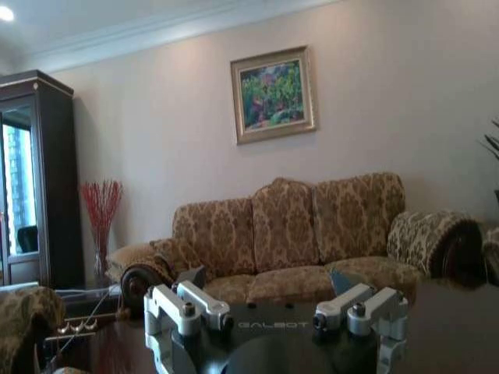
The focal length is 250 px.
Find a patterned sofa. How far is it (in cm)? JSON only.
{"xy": [296, 234], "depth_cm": 214.6}
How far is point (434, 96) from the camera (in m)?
2.375
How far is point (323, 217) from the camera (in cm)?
213.6
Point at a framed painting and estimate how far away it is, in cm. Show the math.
Location: (273, 94)
Opposite edges: (233, 100), (314, 89)
Apparent size = sqrt((314 - 233)^2 + (100 - 89)^2) = 82 px
True size ≈ 81.5 cm
Depth = focal length * true size / apparent size = 250 * 81.5 / 82 = 248.5 cm
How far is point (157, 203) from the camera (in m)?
2.662
